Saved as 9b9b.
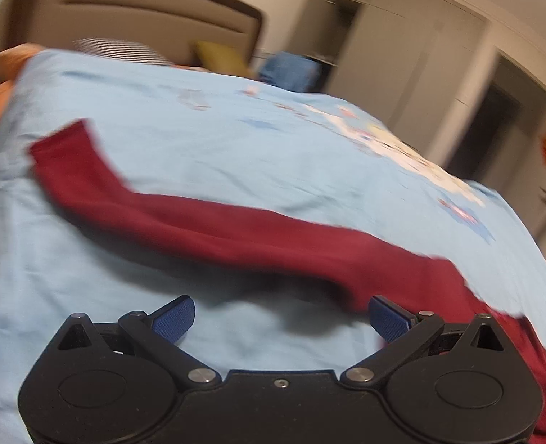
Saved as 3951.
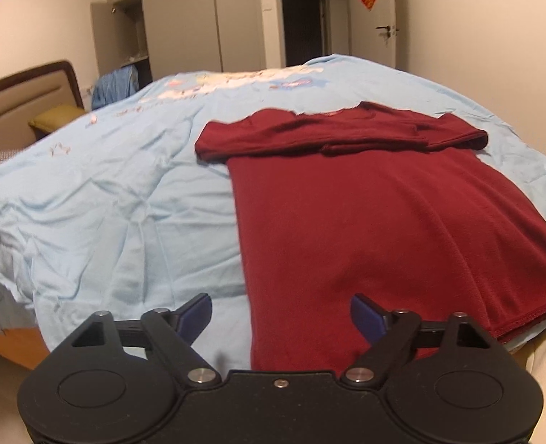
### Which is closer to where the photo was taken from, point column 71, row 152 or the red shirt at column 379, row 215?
the red shirt at column 379, row 215

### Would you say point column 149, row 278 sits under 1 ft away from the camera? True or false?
true

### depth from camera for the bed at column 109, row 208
0.9 ft

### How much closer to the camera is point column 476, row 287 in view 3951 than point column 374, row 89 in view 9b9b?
7.3 ft

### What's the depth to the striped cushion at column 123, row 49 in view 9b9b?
2.8 ft

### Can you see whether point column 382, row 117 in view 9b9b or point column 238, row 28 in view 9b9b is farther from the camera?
point column 382, row 117 in view 9b9b

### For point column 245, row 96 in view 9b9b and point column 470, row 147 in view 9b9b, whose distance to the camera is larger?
point column 470, row 147 in view 9b9b

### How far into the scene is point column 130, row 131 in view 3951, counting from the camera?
2.0 ft

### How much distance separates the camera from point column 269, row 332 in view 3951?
0.5 ft

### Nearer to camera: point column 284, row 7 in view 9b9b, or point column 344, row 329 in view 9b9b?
point column 344, row 329 in view 9b9b

